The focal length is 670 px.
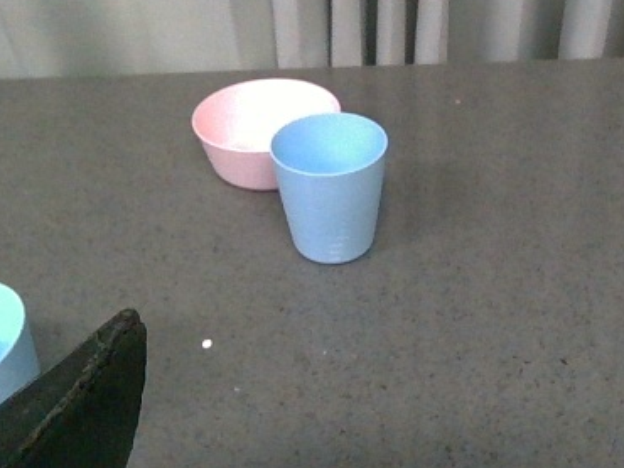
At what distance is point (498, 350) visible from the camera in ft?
1.27

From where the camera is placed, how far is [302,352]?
1.312 ft

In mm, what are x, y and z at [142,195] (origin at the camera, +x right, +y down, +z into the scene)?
(-132, -31, 536)

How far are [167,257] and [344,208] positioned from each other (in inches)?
5.28

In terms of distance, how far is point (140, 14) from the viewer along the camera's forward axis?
0.68 metres

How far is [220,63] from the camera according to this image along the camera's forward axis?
2.325ft

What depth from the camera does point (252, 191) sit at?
53.1 centimetres

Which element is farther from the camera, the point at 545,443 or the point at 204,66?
the point at 204,66

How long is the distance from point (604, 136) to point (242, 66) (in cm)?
37.2

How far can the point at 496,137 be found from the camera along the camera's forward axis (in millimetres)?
575

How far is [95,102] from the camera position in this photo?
667 mm

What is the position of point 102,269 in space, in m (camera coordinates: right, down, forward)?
(-0.141, 0.023, 0.470)

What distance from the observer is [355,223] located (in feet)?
1.42

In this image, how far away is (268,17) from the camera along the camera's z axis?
673 mm

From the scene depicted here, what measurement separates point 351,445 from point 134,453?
0.11 metres

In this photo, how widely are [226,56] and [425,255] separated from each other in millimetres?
359

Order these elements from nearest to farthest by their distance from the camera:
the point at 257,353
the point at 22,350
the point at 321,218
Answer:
the point at 22,350
the point at 257,353
the point at 321,218

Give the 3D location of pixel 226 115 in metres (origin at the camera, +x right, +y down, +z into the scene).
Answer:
(-0.072, -0.101, 0.575)

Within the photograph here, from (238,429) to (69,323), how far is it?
13.9 cm

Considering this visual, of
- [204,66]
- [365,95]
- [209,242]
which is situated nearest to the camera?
[209,242]

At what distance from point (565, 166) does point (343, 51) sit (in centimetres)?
27.1

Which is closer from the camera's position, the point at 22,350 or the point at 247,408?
the point at 22,350

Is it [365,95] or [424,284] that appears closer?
[424,284]
